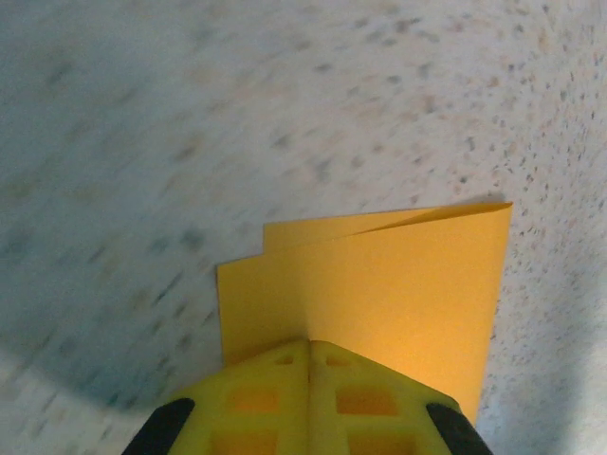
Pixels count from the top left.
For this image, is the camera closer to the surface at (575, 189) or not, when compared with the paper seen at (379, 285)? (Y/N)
N
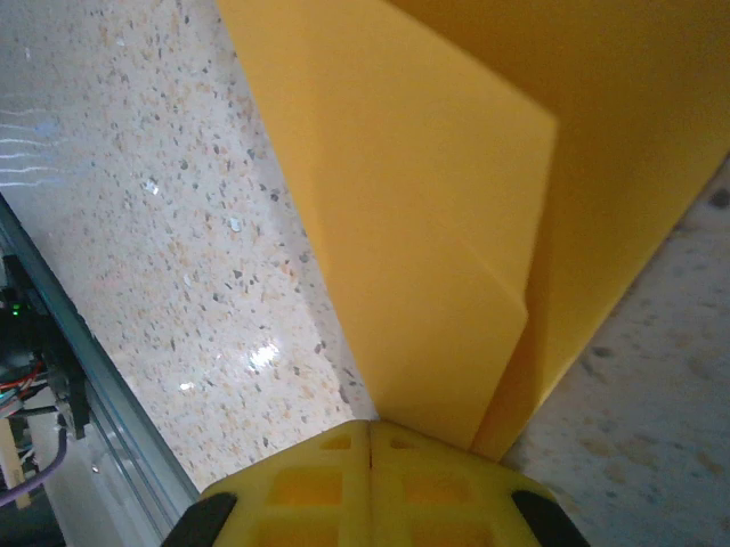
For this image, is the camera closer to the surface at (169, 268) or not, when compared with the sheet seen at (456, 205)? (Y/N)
N
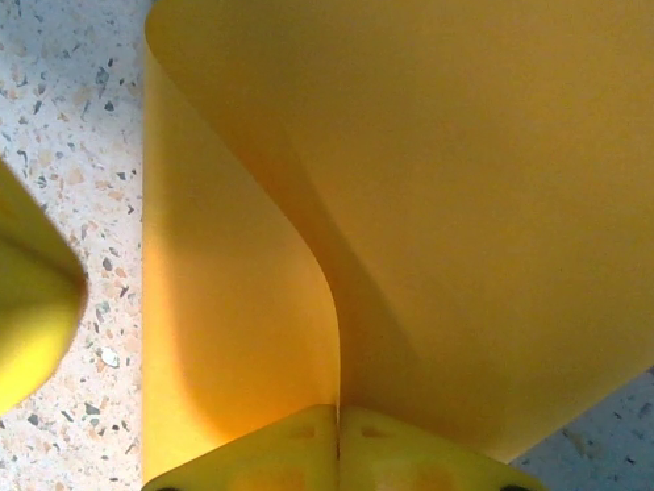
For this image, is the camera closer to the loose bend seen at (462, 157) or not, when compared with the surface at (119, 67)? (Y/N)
Y
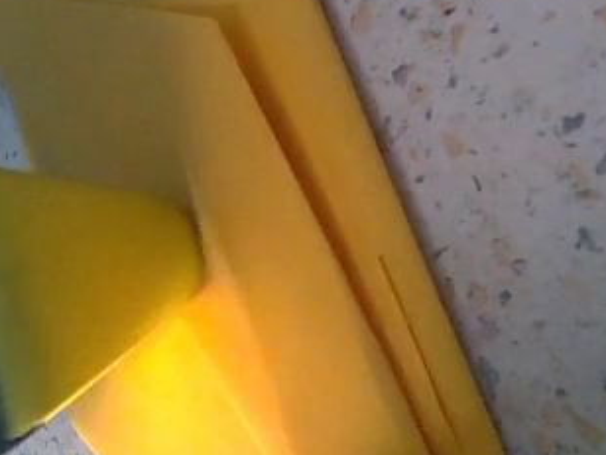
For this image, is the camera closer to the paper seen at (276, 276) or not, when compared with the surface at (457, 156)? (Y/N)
N
